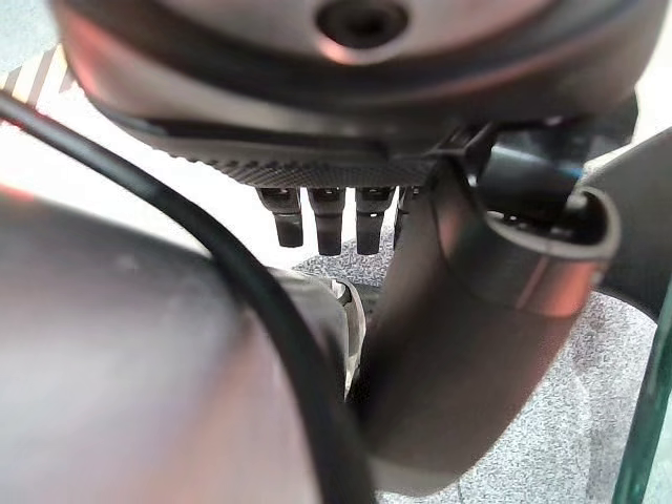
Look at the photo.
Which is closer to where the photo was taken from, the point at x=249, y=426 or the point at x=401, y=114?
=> the point at x=401, y=114
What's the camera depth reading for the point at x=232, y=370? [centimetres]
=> 7.2 cm
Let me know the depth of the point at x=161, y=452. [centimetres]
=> 6.5 cm
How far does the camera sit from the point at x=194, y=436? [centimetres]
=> 6.8 cm
